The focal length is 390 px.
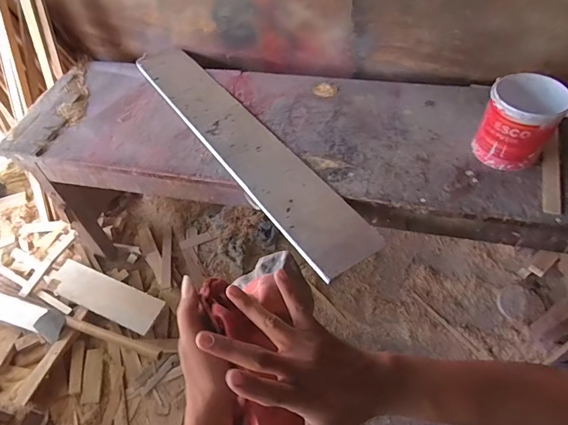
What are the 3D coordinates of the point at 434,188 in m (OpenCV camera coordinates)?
(0.423, -0.066, 1.114)

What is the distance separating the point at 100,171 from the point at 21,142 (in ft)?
1.114

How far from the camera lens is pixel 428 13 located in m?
1.305

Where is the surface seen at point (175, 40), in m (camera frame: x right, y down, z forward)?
(-0.468, -0.734, 1.666)

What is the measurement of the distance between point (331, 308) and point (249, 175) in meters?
0.860

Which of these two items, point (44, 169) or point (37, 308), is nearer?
point (44, 169)

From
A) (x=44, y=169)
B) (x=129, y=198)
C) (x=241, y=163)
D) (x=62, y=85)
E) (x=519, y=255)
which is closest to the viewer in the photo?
(x=241, y=163)

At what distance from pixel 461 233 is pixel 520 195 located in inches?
7.04

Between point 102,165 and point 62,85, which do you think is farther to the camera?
point 62,85

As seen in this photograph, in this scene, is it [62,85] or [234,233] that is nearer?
[62,85]

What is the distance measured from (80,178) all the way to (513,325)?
1.789 metres

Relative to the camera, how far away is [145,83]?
1.515 metres

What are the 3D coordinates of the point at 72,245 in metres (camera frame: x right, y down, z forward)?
(-1.049, 0.167, 1.870)

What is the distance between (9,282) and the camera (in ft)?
5.943

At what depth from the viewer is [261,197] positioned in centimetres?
108.7

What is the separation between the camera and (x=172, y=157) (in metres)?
1.279

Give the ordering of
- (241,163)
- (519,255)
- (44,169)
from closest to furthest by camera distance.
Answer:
(241,163), (44,169), (519,255)

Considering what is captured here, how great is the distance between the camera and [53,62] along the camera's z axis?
1604mm

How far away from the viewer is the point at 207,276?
1.816m

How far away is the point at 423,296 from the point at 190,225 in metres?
1.205

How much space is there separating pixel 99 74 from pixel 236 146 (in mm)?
803

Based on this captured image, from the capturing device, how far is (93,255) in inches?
71.88

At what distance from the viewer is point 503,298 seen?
1696 mm
